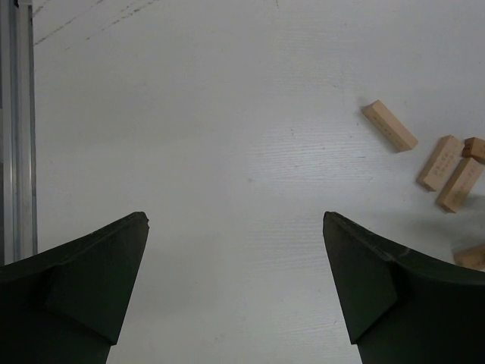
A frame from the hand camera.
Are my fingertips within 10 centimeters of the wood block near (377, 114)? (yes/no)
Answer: No.
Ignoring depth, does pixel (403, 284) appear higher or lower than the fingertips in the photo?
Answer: Lower.
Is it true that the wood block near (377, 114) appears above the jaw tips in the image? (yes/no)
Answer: Yes.
